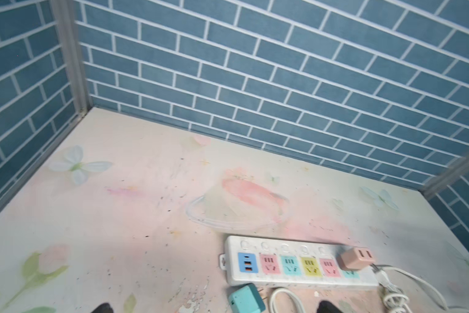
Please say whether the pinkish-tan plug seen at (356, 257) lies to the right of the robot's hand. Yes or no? Yes.
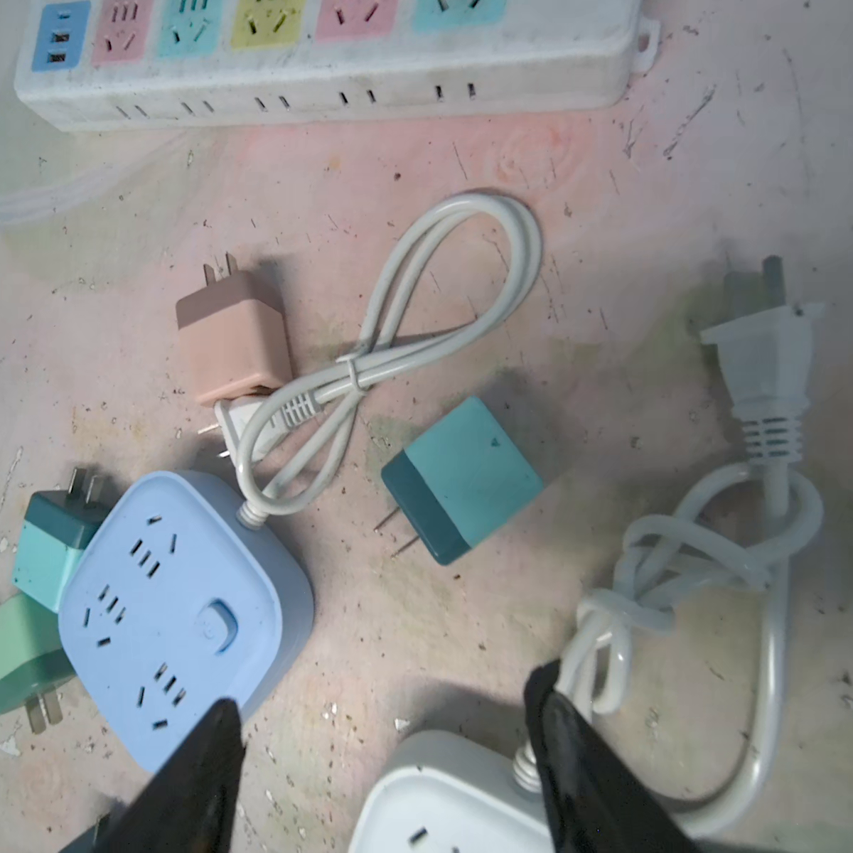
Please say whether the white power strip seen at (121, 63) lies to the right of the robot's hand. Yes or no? No.
